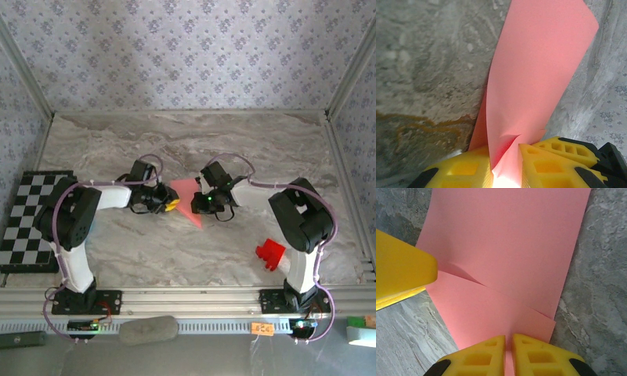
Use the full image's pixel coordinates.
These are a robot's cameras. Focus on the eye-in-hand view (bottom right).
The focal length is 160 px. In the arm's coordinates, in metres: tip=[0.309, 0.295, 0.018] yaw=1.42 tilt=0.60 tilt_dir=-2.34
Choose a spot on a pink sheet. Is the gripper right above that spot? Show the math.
Pink sheet: pixel (508, 244)
Going straight down, the gripper lands at: (510, 342)
Gap right in the image ~ 0.001 m
Gap up in the image ~ 0.056 m
Image right, in the arm's axes = (cos(yaw), sin(yaw)) = (cos(1.42), sin(1.42)) = (0.150, 0.989)
Image up, in the arm's axes = (-sin(yaw), cos(yaw)) = (-0.989, 0.150)
Move = gap right * image right + gap up * image up = 0.001 * (0.150, 0.989) + 0.056 * (-0.989, 0.150) = (-0.055, 0.009) m
Target = tip + move = (0.309, 0.295) + (-0.055, 0.009) = (0.254, 0.304) m
Length of the move = sqrt((-0.055)**2 + 0.009**2) = 0.056 m
Lined up (within 0.02 m)? 0.056 >= 0.02, so no
